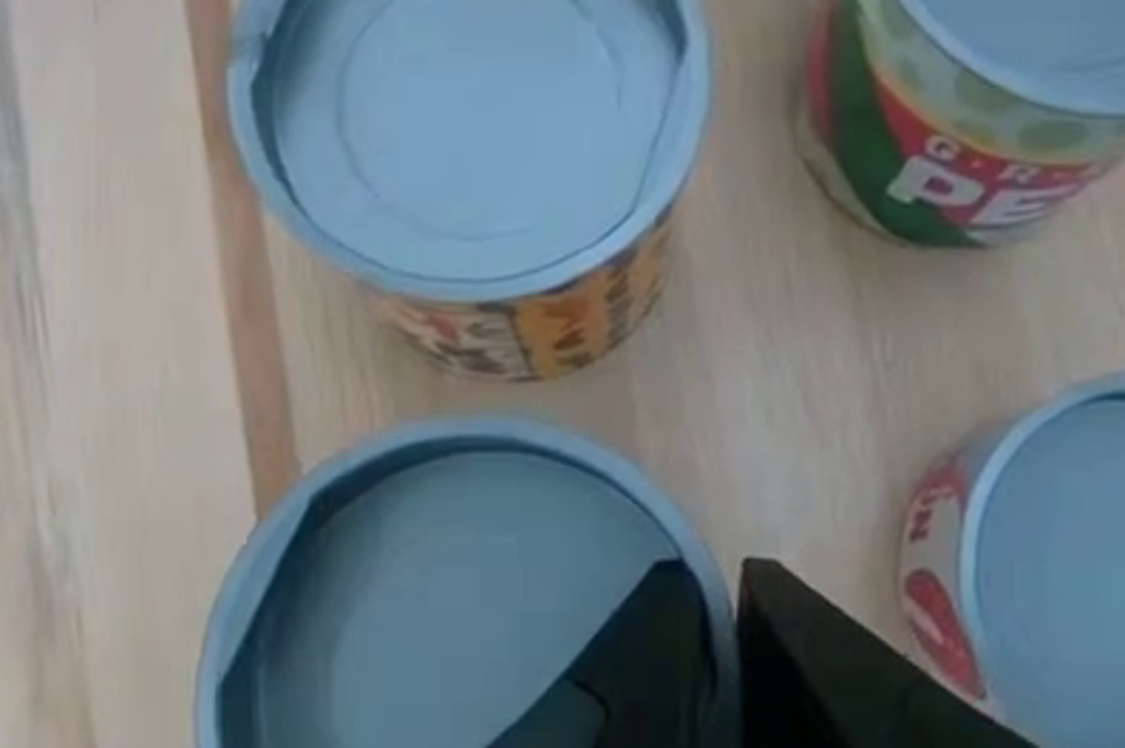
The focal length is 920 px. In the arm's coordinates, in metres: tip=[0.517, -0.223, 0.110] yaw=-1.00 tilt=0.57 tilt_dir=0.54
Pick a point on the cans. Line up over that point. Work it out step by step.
Cans: at (463, 103)
Going straight down, the gripper lands at: (654, 617)
Offset right in the picture ≈ -0.033 m
Offset up in the picture ≈ 0.069 m
Picture right, in the arm's axes = (cos(yaw), sin(yaw)) = (cos(-1.00), sin(-1.00)) = (0.540, -0.841)
Picture up, in the arm's axes = (-sin(yaw), cos(yaw)) = (0.841, 0.540)
Move = offset right × picture right + offset up × picture up = -0.033 × (0.540, -0.841) + 0.069 × (0.841, 0.540) = (0.040, 0.065) m
Target = tip + move = (0.517, -0.223) + (0.040, 0.065) = (0.557, -0.158) m
Distance to move = √(0.040² + 0.065²) = 0.076 m
Lined up already (within 0.02 m)? 0.076 ≥ 0.02, so no
